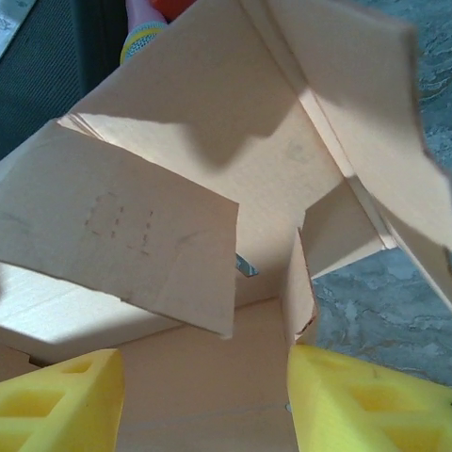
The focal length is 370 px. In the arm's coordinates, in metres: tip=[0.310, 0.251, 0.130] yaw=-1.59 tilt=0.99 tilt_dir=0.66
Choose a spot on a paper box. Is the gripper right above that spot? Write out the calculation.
Paper box: at (210, 188)
Going straight down, the gripper lands at: (369, 343)
Error right in the image: about 0.006 m, ignoring height (the point only appears left of the landing spot because of the viewpoint)
Error up in the image: about 0.046 m
Image right, in the arm's axes = (cos(yaw), sin(yaw)) = (cos(-1.59), sin(-1.59)) = (-0.019, -1.000)
Image up, in the arm's axes = (-sin(yaw), cos(yaw)) = (1.000, -0.019)
Move = error right * image right + error up * image up = 0.006 * (-0.019, -1.000) + 0.046 * (1.000, -0.019) = (0.046, -0.007) m
Target = tip + move = (0.310, 0.251) + (0.046, -0.007) = (0.356, 0.244) m
Length of the move = sqrt(0.046^2 + (-0.007)^2) = 0.047 m
Lined up (within 0.02 m)? 0.047 >= 0.02, so no
